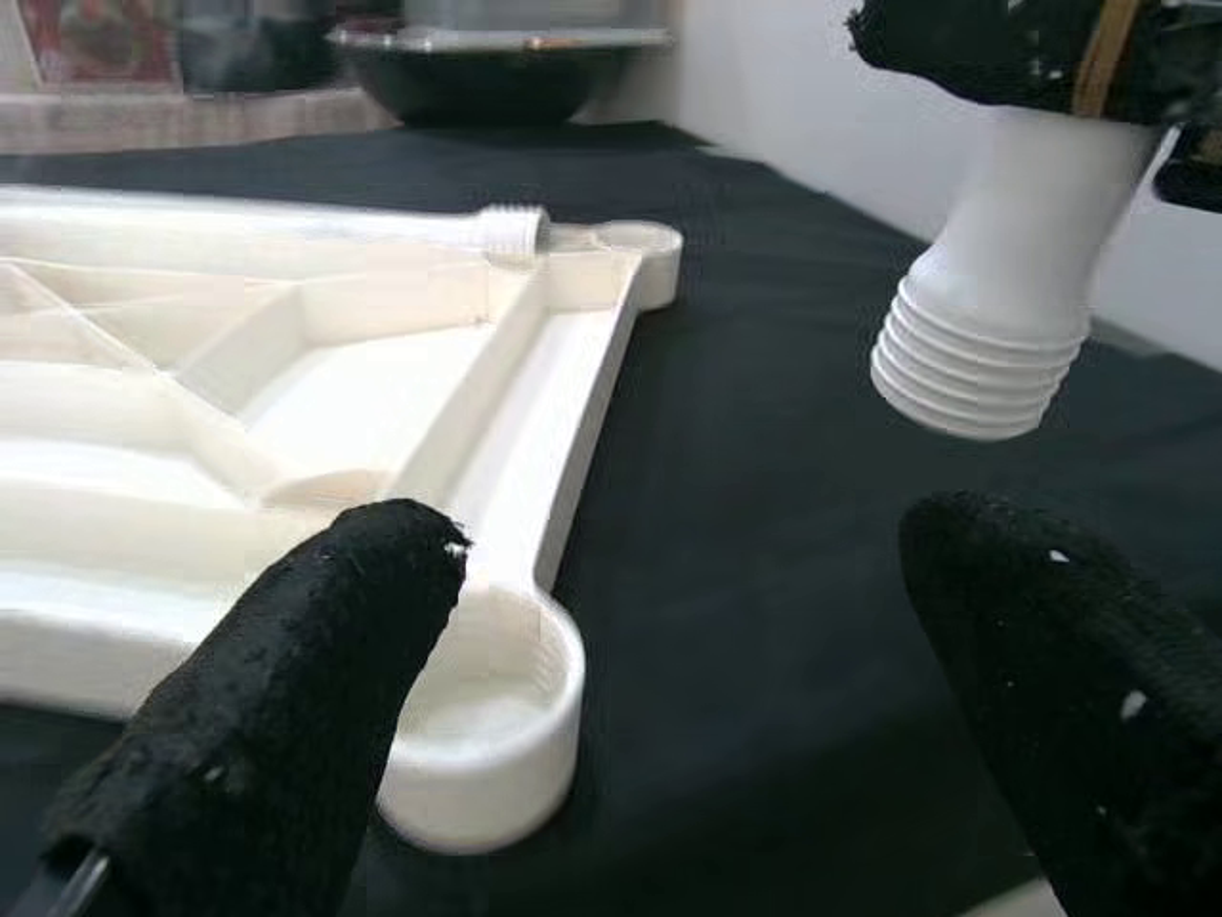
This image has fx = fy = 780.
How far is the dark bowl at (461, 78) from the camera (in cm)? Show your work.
Physical size ≈ 28.9 cm
Opposite edges: (350, 65), (591, 95)
Apparent size = √((591 − 350)² + (95 − 65)²) = 243 px
Depth = focal length × physical size ÷ apparent size = 780 × 28.9 ÷ 243 = 92.8 cm
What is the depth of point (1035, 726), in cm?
7.4
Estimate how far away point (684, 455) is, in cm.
32.3
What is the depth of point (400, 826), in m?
0.187
